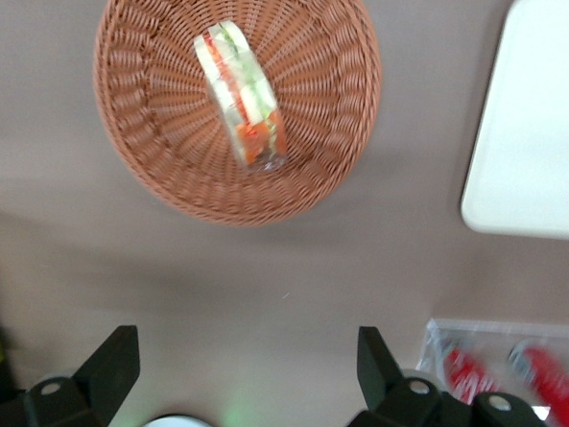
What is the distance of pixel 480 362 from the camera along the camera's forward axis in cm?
49.5

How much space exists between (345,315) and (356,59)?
1.113 feet

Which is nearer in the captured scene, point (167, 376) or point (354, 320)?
point (354, 320)

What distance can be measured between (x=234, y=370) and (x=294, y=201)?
31.6cm

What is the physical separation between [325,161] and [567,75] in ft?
0.906

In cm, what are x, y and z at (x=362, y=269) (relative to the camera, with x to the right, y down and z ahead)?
(10.5, 7.5, 50.6)

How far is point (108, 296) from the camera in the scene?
54.1cm

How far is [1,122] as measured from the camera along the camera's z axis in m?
0.455

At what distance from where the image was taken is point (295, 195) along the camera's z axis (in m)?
0.428

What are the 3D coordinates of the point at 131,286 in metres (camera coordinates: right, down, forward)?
(-0.221, 0.105, 0.533)

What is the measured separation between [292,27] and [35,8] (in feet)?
0.940

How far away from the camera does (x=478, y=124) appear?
16.95 inches

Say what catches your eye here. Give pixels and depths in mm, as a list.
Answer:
- cream rectangular tray (534, 121): 424 mm
- sandwich (240, 107): 324 mm
- round reddish-brown basket (151, 150): 428 mm

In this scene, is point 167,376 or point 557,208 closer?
point 557,208

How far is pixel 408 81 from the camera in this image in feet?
1.368

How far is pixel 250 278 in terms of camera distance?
1.703ft

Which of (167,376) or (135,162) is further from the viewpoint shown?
(167,376)

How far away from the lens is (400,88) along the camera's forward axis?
420mm
